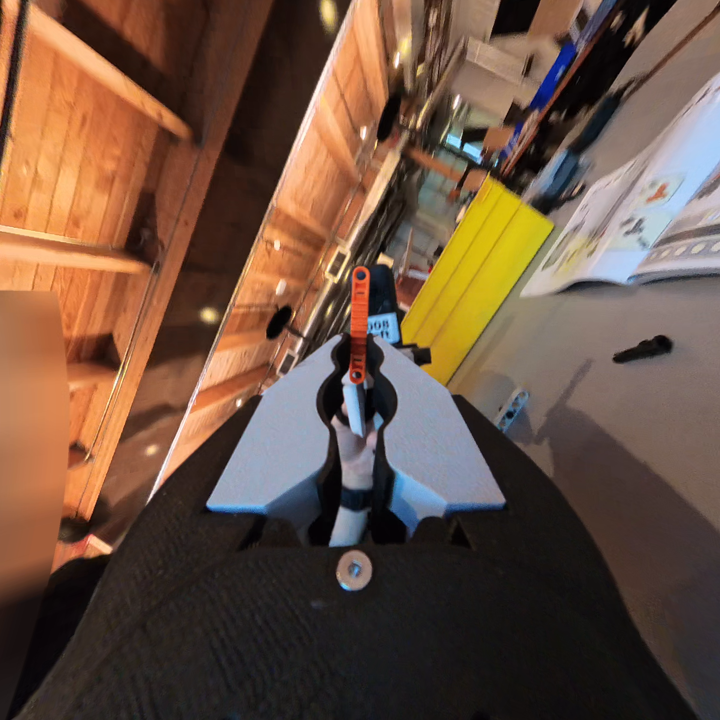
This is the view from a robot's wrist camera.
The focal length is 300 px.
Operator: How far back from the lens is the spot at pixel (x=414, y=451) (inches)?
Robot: About 3.0 inches
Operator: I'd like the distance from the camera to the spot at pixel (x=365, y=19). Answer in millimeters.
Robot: About 3910 millimeters
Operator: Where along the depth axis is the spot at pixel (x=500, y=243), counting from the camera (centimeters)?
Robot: About 37.7 centimeters
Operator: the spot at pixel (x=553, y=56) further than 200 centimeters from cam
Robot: Yep
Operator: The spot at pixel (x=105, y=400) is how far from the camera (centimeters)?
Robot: About 344.0 centimeters
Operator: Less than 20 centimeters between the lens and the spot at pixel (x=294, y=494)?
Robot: Yep
